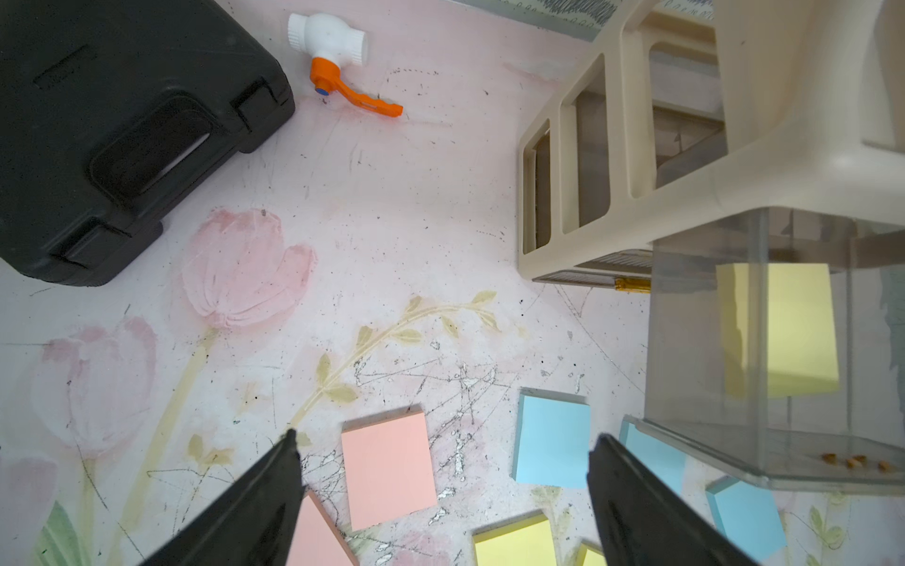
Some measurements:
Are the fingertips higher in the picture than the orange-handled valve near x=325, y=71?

no

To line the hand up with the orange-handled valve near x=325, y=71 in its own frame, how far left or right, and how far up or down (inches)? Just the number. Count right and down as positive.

-4.7, -4.5

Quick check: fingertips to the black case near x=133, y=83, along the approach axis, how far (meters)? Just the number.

0.212

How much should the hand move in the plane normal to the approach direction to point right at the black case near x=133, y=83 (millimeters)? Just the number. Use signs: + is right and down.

-236, -101

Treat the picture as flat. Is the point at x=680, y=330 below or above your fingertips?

above

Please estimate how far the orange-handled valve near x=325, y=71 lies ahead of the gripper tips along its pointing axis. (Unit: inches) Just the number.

11.8

